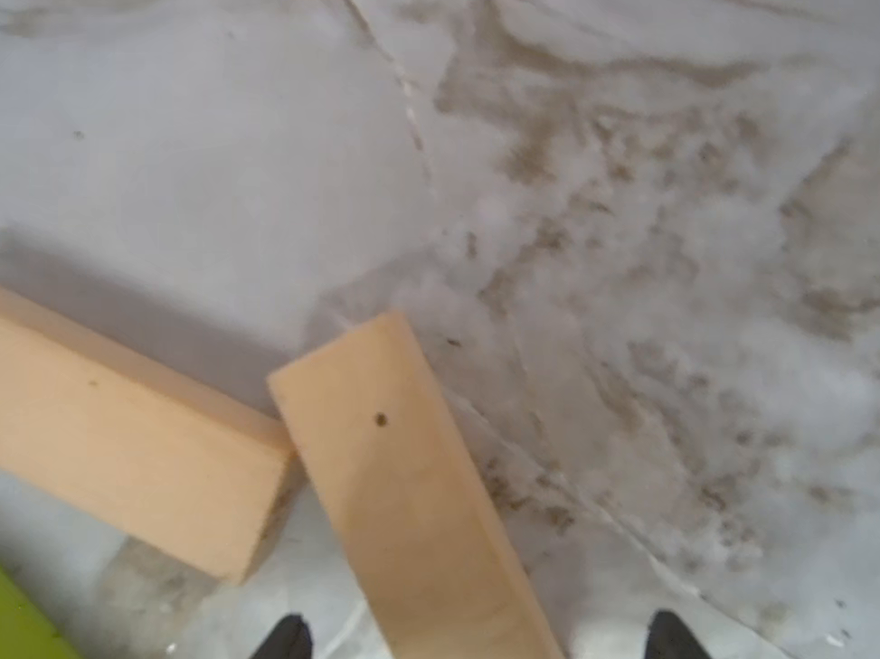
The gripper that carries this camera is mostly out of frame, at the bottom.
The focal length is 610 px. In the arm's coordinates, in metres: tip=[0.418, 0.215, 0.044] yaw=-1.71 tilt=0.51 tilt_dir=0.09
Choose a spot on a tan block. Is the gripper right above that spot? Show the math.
Tan block: at (423, 513)
Spot straight below the gripper: (479, 615)
Gap right in the picture ≈ -0.010 m
Gap up in the picture ≈ 0.016 m
Picture right, in the arm's axes = (cos(yaw), sin(yaw)) = (cos(-1.71), sin(-1.71)) = (-0.139, -0.990)
Picture up, in the arm's axes = (-sin(yaw), cos(yaw)) = (0.990, -0.139)
Move = gap right × picture right + gap up × picture up = -0.010 × (-0.139, -0.990) + 0.016 × (0.990, -0.139) = (0.017, 0.008) m
Target = tip + move = (0.418, 0.215) + (0.017, 0.008) = (0.435, 0.223) m
Length of the move = √(0.017² + 0.008²) = 0.019 m
Lined up (within 0.02 m)? 0.019 < 0.02, so yes
